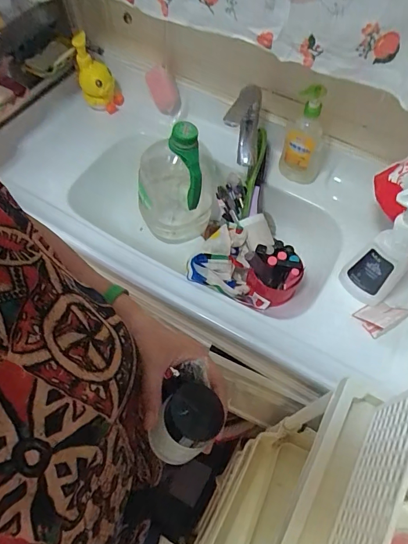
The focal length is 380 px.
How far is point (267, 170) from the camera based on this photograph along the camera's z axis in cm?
82.5

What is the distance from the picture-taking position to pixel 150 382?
0.360m

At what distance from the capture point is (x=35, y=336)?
25.6 centimetres

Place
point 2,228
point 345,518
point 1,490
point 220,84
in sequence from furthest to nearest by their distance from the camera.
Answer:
point 220,84 > point 345,518 > point 2,228 > point 1,490

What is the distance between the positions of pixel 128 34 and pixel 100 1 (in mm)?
83

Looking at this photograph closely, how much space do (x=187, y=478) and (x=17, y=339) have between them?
3.601 ft

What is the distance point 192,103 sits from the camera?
2.911ft

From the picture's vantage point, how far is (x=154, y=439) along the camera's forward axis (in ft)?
1.124

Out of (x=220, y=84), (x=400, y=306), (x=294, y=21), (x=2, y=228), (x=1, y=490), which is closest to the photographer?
(x=1, y=490)

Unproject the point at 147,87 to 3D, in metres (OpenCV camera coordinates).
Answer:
(-0.131, -0.432, 0.887)

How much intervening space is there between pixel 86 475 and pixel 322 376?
1.417 ft

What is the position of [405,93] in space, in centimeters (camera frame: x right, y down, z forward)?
(26.4, -23.4, 49.7)

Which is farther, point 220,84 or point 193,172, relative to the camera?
point 220,84

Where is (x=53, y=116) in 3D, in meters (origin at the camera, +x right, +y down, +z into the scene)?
(-0.391, -0.403, 0.981)

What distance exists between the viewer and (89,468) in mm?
287

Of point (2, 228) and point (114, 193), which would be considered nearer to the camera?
point (2, 228)

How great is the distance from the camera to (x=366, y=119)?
70.0 centimetres

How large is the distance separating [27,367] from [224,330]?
433 millimetres

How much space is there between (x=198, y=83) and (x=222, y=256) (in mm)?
406

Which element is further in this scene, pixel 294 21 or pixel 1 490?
pixel 294 21

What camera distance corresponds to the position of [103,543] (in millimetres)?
317

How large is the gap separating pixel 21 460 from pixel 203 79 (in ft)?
2.648

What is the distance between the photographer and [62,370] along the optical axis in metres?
0.266
